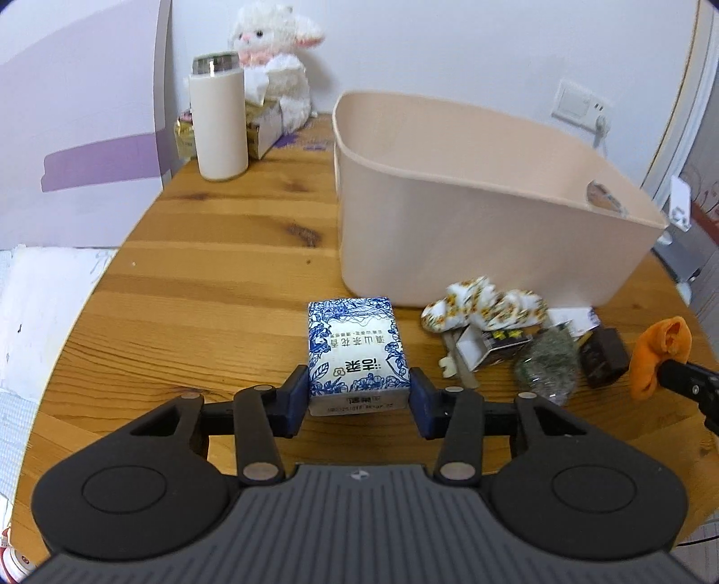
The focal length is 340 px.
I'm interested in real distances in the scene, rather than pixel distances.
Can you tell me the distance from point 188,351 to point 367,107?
0.276m

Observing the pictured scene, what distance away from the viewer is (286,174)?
392 mm

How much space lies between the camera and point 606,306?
0.286m

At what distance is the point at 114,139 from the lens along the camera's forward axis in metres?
0.468

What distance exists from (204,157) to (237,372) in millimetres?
277

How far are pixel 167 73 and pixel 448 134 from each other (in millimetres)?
566

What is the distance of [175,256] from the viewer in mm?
274

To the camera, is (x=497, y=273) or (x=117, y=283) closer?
(x=497, y=273)

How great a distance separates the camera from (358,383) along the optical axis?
0.135 metres

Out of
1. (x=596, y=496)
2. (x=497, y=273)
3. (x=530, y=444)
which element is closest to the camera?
(x=596, y=496)

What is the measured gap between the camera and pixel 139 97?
432 mm

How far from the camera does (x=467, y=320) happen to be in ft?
0.658

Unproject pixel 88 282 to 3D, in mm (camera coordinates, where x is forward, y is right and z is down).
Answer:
(545, -582, -19)

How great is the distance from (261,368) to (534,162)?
37.5cm

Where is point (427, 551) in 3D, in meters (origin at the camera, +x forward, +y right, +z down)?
(0.039, 0.010, 0.040)

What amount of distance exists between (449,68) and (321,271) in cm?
50.8

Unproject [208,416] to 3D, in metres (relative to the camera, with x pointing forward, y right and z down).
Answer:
(0.089, -0.046, 0.038)

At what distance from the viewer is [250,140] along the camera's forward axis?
39.3 centimetres

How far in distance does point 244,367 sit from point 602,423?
0.889 ft

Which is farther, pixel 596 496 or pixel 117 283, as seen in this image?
pixel 117 283

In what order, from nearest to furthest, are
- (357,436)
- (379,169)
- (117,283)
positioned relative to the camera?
(379,169) < (357,436) < (117,283)

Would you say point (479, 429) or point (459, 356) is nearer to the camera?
point (479, 429)

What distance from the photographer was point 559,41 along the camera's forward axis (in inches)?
17.16
